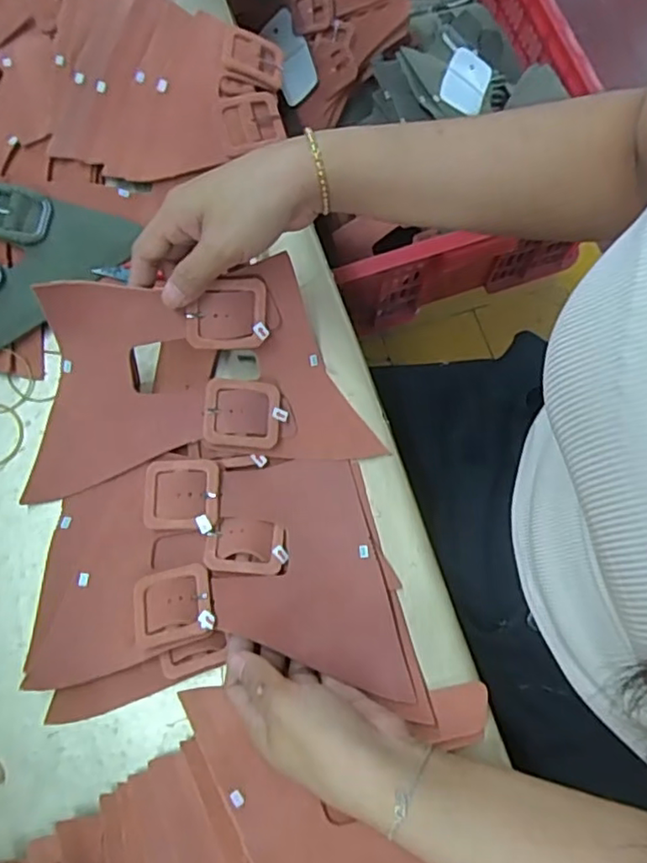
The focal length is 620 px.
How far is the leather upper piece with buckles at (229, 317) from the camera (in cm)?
41.7
